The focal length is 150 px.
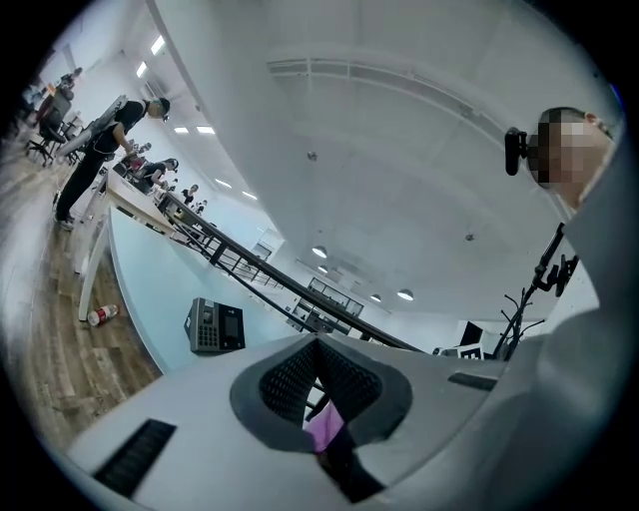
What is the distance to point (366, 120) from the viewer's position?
185.7 cm

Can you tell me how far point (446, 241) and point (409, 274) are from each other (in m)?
1.912

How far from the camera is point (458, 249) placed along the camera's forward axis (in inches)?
104.83

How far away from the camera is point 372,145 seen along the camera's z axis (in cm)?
217.6

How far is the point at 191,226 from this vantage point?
2300 millimetres

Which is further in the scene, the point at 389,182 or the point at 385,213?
the point at 385,213

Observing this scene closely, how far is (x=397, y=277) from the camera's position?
4895mm

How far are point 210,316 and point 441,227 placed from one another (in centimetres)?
372.2

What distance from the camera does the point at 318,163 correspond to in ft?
10.081

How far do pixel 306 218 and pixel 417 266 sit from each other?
388.6 centimetres

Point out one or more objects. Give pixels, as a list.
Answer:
- bottle (101, 315)

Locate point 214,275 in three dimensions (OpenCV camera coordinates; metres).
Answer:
(-0.711, 0.145, 0.899)

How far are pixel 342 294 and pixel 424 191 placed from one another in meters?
5.717

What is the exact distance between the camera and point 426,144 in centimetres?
167.3

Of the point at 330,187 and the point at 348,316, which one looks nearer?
the point at 348,316

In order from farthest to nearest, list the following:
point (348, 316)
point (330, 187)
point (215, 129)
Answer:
point (330, 187) → point (215, 129) → point (348, 316)

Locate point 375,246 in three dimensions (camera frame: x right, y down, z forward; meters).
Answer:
(1.689, -0.257, 4.310)

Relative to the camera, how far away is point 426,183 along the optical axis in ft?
7.132
